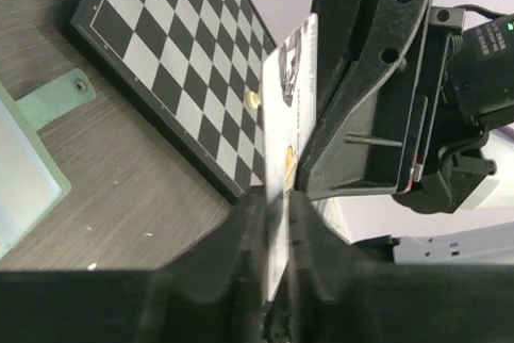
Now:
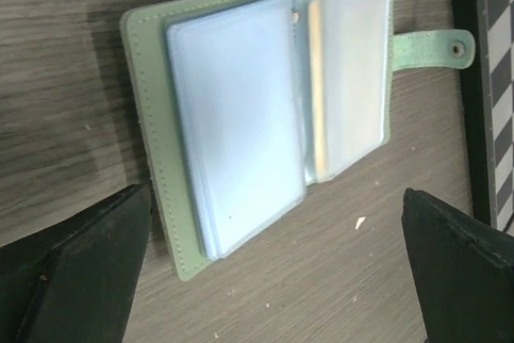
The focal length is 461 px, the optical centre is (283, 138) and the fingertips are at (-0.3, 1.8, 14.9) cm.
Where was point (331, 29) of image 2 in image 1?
out of view
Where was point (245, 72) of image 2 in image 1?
out of view
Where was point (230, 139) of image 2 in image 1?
out of view
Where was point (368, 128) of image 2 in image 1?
[33, 189]
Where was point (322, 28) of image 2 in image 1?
out of view
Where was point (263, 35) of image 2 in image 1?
out of view
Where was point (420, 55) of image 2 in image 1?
[57, 105]
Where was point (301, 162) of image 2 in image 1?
out of view
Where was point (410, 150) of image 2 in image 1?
[113, 185]
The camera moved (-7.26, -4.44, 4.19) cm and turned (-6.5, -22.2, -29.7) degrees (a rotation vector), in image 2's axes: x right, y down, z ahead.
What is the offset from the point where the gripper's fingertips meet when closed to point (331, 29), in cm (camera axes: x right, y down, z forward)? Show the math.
Same point in image 1: out of view, so can't triangulate
Depth by eye ≈ 20.7 cm
Right of the camera = (x - centre x) × depth / focal length = (331 - 283) × 20.7 / 461 = 2.2 cm
Down from the camera = (y - centre y) × depth / focal length = (29 - 138) × 20.7 / 461 = -4.9 cm
Offset = (right, down, depth) - fingertips = (2.2, -4.9, 20.7) - (-0.3, 1.8, 14.9) = (2.5, -6.7, 5.8) cm
Would closing now pinch that exact spot? no
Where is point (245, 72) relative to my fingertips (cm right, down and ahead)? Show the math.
Same point in image 1: out of view, so can't triangulate
Depth by eye ≈ 17.1 cm
Right of the camera = (x - centre x) × depth / focal length = (245 - 283) × 17.1 / 461 = -1.4 cm
Down from the camera = (y - centre y) × depth / focal length = (72 - 138) × 17.1 / 461 = -2.4 cm
Offset = (right, down, depth) - fingertips = (-1.4, -2.4, 17.1) - (-0.3, 1.8, 14.9) = (-1.1, -4.2, 2.2) cm
Would closing now pinch that exact spot? no
